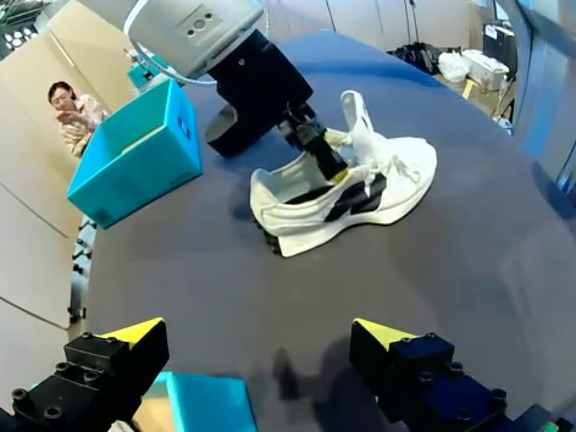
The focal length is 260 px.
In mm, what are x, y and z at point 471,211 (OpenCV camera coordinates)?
(282, -9, 321)

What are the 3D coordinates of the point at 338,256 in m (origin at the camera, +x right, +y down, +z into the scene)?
(0.069, 0.055, 0.344)

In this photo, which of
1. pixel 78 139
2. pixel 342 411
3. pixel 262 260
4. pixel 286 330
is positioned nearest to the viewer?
pixel 342 411

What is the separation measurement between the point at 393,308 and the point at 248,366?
195mm

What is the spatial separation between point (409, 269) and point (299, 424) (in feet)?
0.771

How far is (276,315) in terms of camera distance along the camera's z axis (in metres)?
0.318

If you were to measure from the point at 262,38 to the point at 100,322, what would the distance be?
20.87 inches

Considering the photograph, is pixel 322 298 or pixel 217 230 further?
pixel 217 230

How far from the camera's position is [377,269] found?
319mm

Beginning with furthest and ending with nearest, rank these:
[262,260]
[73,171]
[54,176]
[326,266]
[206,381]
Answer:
[73,171], [54,176], [262,260], [326,266], [206,381]

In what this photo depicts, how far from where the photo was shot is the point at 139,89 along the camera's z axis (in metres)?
1.515

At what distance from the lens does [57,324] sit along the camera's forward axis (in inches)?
43.57

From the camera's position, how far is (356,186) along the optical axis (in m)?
0.311

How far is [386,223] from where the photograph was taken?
352 mm

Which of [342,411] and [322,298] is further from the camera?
[322,298]

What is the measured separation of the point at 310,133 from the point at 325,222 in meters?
0.146

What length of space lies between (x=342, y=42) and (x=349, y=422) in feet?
3.481

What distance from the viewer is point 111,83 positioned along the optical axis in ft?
6.440

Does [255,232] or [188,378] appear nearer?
[188,378]

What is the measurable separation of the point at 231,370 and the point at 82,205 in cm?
48.2

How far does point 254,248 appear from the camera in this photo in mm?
387

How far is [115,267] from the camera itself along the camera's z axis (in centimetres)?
44.2

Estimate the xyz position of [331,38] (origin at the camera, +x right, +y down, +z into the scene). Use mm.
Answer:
(192, -706, 844)
